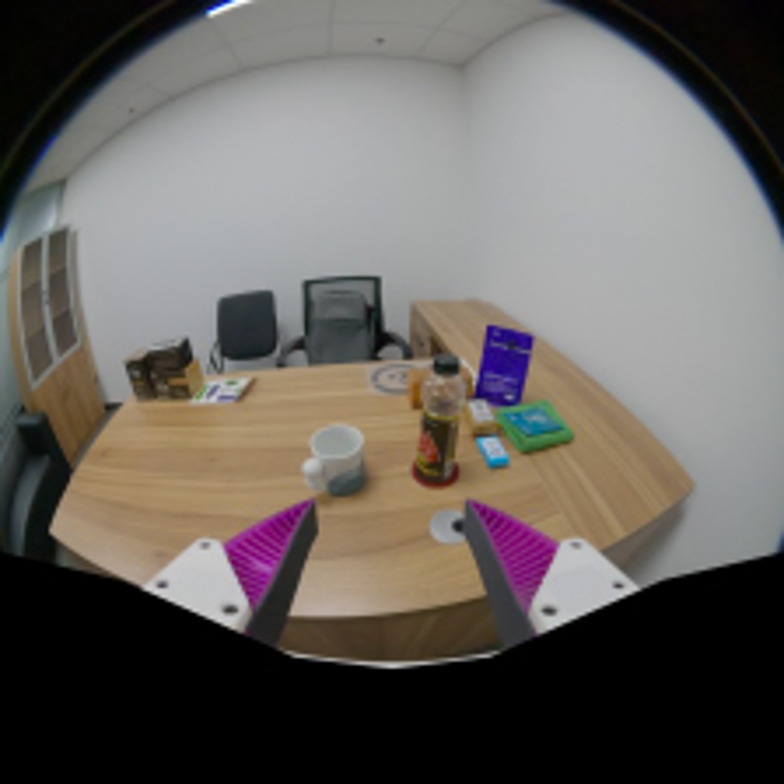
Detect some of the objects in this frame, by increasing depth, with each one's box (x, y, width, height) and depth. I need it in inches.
1. plastic bottle: [413, 354, 53, 132]; 17.5 in
2. white mug: [301, 424, 63, 73]; 21.4 in
3. small blue box: [476, 438, 32, 31]; 22.8 in
4. brown box: [466, 399, 34, 39]; 25.7 in
5. green packet: [494, 399, 80, 53]; 26.1 in
6. brown box: [126, 350, 28, 49]; 27.2 in
7. purple box: [476, 326, 60, 80]; 28.1 in
8. brown box: [154, 360, 49, 39]; 28.8 in
9. book: [192, 378, 64, 28]; 31.8 in
10. black office chair: [276, 276, 137, 92]; 57.7 in
11. black office chair: [210, 290, 70, 81]; 63.0 in

